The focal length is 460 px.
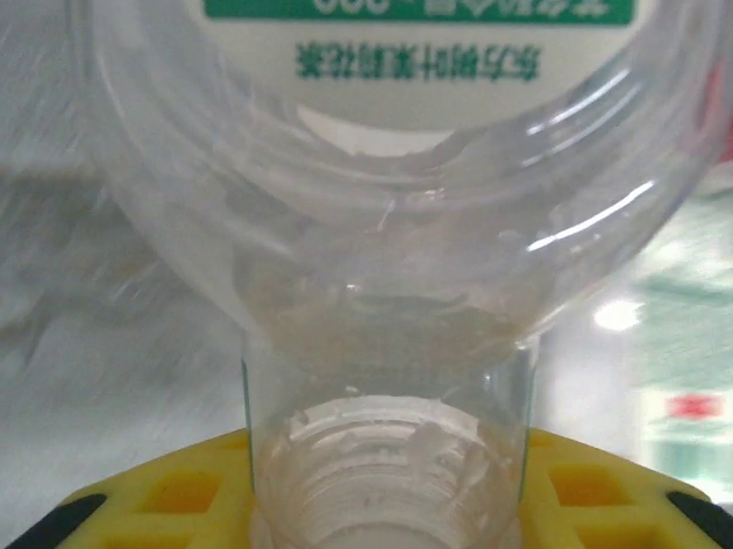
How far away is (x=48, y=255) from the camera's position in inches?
6.24

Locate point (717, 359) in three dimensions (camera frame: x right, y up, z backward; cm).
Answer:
(11.5, -2.8, -14.6)

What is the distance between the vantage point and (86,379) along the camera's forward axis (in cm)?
15.8

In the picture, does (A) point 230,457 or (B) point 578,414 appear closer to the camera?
(A) point 230,457

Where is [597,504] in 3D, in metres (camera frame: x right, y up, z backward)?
(0.035, -0.035, -0.068)

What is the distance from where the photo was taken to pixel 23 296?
0.156 m

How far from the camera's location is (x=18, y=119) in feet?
0.526

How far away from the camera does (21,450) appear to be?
15.1cm

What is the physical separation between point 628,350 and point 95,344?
0.180 m

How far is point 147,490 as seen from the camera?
6.7cm

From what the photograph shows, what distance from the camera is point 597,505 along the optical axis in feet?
0.222

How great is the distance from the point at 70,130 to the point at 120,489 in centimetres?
14.6

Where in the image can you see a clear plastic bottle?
[392, 194]

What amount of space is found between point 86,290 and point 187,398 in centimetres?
5.2

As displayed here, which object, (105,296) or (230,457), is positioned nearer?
(230,457)

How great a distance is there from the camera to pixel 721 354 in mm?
147

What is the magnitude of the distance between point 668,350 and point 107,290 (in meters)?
0.191
